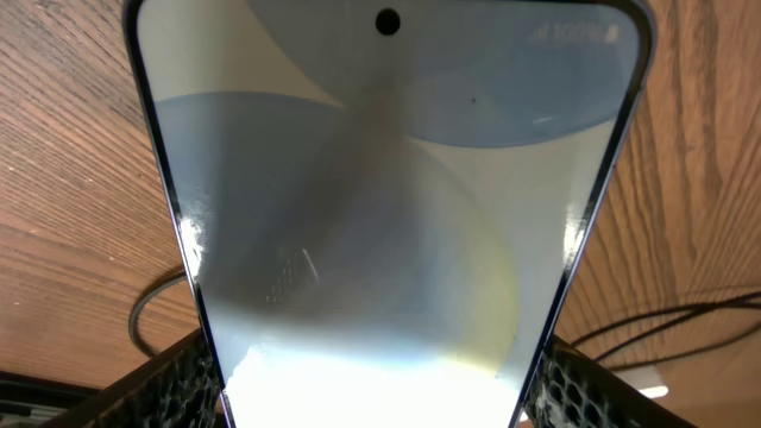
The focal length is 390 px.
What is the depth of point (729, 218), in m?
0.209
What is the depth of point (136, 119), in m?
0.130
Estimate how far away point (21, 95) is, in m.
0.119
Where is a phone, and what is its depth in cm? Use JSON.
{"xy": [387, 134], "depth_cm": 6.3}
